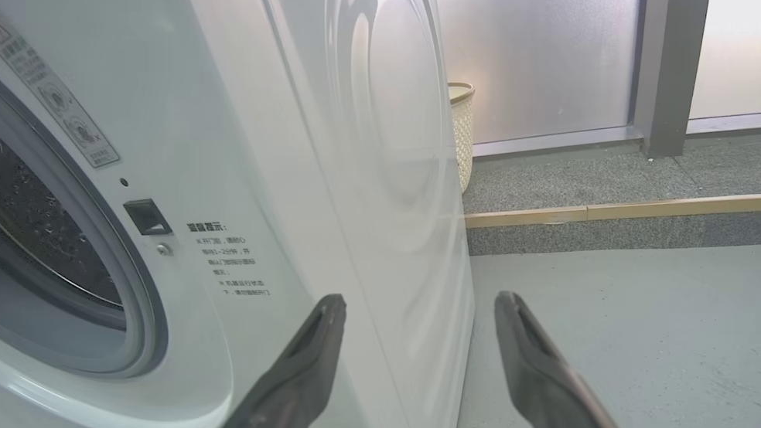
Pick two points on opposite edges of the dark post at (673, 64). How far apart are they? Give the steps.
Physical size ≈ 13.1 cm
Edge pixels: (640, 59), (696, 68)
Size in pixels = √((696 - 640)² + (68 - 59)²) = 57 px
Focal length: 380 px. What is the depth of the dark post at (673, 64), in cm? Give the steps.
Distance from the camera = focal length · physical size / size in pixels = 380 · 13.1 / 57 = 87.3 cm
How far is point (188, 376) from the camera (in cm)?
33.4
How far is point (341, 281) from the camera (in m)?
0.240
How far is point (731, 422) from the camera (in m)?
0.528
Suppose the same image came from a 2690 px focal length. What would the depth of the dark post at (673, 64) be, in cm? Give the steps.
Distance from the camera = focal length · physical size / size in pixels = 2690 · 13.1 / 57 = 618.2 cm
